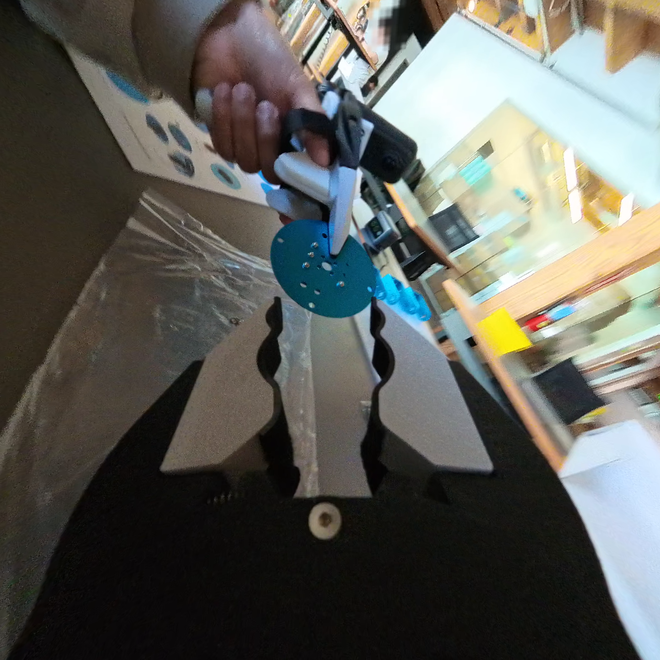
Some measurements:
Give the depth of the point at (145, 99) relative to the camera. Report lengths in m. 0.308 metres
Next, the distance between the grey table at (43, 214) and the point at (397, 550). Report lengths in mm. 252 millimetres
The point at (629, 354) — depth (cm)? 491.2 centimetres
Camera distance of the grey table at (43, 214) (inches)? 6.8 inches
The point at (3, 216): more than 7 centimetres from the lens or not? Yes
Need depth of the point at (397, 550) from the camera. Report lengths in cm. 4.6 centimetres
